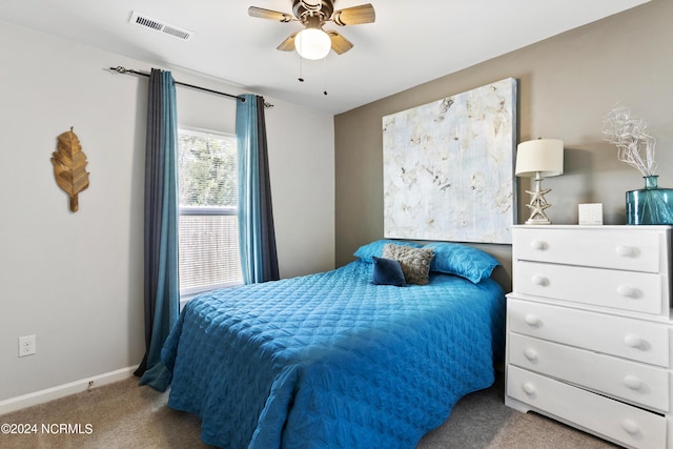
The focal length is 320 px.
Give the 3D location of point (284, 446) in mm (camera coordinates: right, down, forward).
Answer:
(-186, 794, 1146)

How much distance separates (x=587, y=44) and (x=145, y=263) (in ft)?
11.5

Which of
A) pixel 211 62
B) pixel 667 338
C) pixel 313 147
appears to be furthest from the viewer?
pixel 313 147

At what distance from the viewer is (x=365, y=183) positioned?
3637mm

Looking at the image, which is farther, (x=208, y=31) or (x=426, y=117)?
(x=426, y=117)

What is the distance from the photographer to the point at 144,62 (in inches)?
102

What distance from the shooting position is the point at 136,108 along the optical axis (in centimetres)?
256

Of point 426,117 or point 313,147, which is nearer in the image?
point 426,117

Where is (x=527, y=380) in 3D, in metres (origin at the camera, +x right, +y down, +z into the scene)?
(1.17, 0.96, 1.97)

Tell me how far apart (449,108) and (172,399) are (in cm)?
301

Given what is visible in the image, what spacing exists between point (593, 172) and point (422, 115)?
4.75 feet

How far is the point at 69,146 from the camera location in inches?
89.2

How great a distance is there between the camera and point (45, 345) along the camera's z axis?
2.20 metres

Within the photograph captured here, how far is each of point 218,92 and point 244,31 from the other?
0.93 m

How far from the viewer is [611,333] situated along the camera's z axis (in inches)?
66.4

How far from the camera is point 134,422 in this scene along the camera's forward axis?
193 centimetres

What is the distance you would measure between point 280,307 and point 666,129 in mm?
2467

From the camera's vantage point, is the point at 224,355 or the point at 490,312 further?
the point at 490,312

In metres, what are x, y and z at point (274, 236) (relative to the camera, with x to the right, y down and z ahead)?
(-0.63, 0.12, 3.28)

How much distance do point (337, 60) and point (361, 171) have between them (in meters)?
1.34

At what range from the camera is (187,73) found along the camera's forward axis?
2814 millimetres

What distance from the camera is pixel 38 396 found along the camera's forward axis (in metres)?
2.15

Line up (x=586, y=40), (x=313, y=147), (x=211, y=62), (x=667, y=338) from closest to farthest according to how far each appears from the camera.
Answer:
(x=667, y=338)
(x=586, y=40)
(x=211, y=62)
(x=313, y=147)
